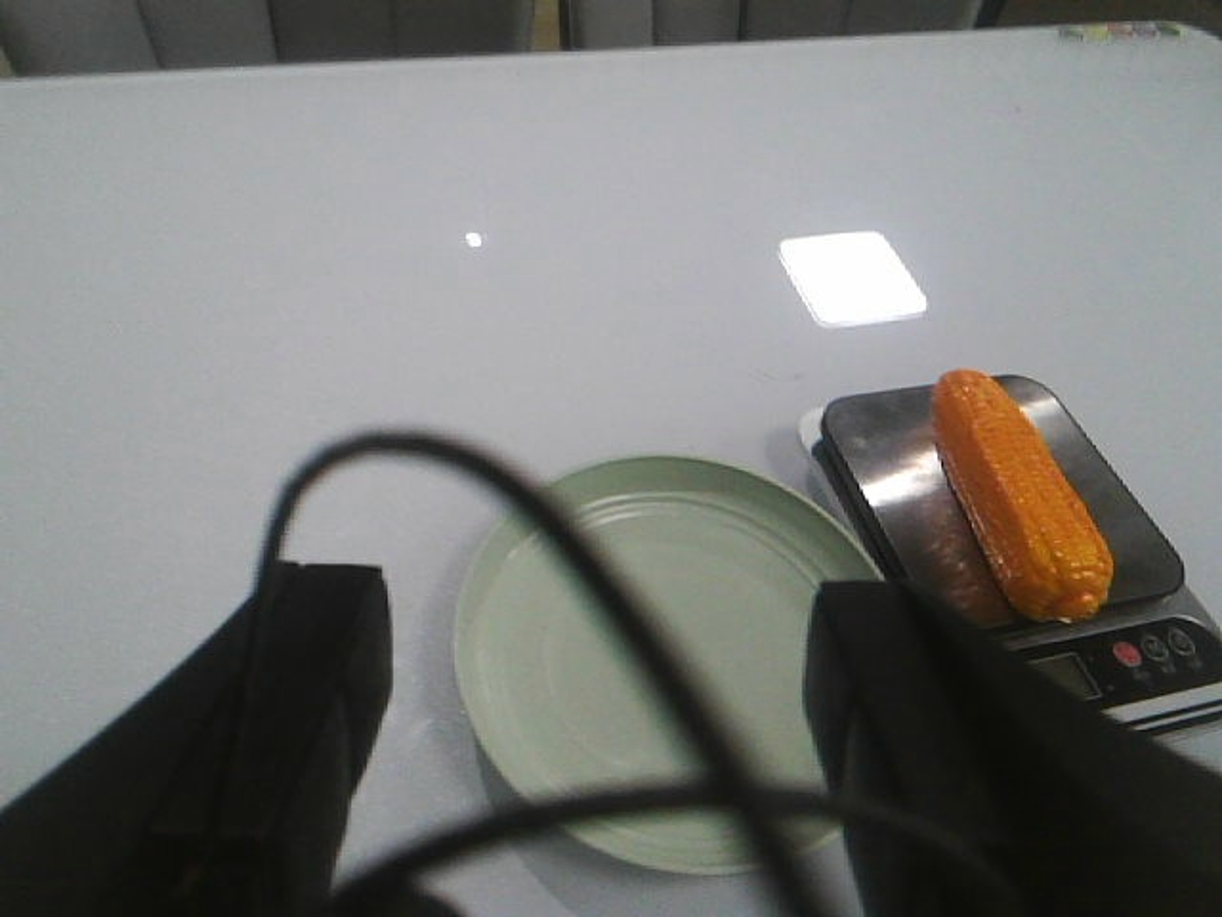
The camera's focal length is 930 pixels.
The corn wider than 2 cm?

yes

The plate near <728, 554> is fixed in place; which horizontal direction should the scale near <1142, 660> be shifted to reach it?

left

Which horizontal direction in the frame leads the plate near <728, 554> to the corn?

right

